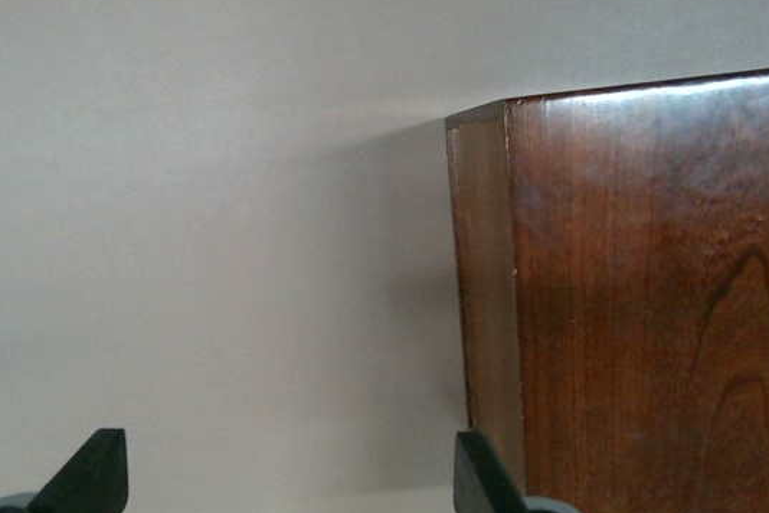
the box at column 637, row 316 horizontal side vs hand: right
jaw tips to the box at column 637, row 316 forward along the gripper's pointing direction (meters): 0.216
